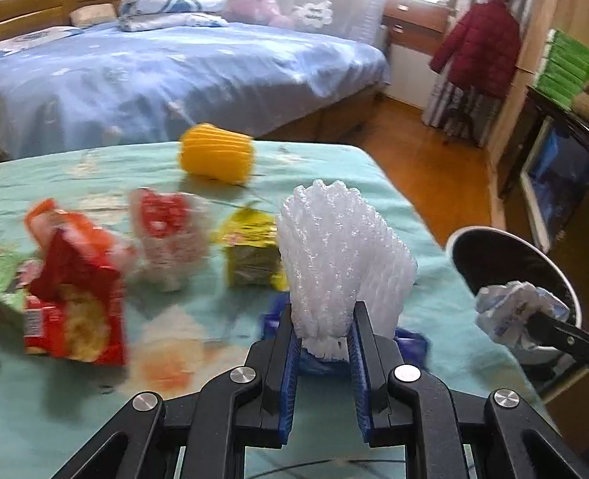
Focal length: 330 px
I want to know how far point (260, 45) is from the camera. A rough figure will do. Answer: Approximately 85 cm
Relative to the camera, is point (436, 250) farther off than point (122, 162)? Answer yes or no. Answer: No
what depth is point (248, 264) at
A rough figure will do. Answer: Approximately 24 cm
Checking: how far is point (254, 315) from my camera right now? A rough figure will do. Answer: Approximately 23 cm
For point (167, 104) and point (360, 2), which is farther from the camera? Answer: Point (360, 2)
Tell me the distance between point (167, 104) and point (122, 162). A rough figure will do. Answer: Approximately 20 cm
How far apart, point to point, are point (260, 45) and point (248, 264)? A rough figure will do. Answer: Approximately 84 cm
